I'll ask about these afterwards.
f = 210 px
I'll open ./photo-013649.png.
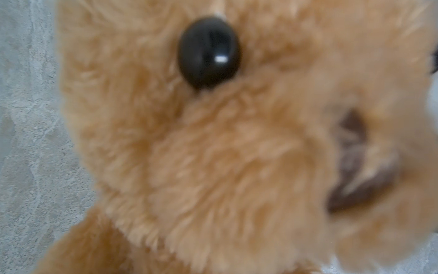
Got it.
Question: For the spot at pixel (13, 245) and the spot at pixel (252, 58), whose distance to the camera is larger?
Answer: The spot at pixel (13, 245) is the more distant one.

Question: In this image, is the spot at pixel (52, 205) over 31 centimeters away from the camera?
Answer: no

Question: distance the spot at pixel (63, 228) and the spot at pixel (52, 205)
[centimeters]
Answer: Looks like 2.6 centimeters.

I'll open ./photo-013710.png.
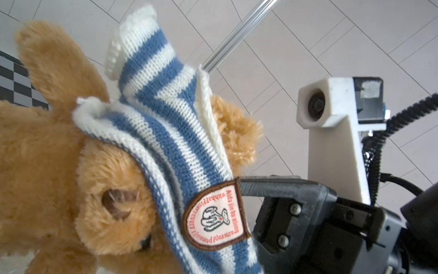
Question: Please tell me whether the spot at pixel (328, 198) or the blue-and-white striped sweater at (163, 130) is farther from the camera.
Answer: The more distant is the spot at pixel (328, 198).

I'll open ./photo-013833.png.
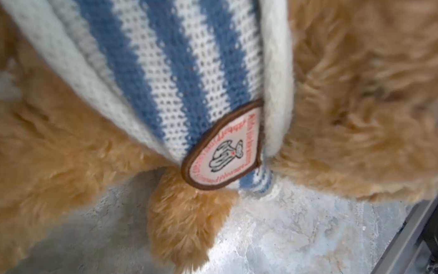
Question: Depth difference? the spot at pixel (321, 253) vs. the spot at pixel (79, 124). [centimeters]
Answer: The gap is 12.1 centimeters.

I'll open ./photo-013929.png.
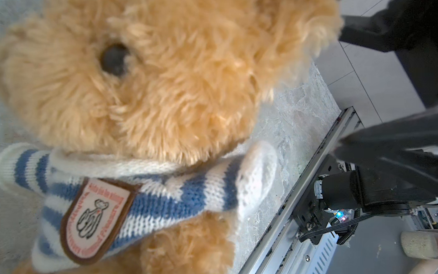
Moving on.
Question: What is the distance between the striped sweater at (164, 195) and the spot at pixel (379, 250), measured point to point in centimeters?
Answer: Somewhere around 62.8 centimeters.

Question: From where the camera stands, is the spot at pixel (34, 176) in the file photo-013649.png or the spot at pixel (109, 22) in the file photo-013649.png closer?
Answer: the spot at pixel (109, 22) in the file photo-013649.png

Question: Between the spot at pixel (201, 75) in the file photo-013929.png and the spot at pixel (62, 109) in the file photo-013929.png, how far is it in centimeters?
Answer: Looks like 4.9 centimeters.

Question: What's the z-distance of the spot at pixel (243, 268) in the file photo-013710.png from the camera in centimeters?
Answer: Around 10.6 centimeters.

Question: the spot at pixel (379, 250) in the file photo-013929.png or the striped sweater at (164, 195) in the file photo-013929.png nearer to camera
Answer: Looks like the striped sweater at (164, 195) in the file photo-013929.png.

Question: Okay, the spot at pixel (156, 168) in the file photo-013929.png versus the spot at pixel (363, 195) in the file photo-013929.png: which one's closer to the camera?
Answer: That's the spot at pixel (156, 168) in the file photo-013929.png.

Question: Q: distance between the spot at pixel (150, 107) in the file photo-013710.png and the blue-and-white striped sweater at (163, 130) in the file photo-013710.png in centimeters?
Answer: Somewhere around 1.6 centimeters.

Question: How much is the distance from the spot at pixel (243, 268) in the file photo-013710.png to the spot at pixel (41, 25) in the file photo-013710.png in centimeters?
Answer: 16.1 centimeters or so.

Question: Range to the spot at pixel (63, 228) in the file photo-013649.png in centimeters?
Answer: I'd say 19.3 centimeters.

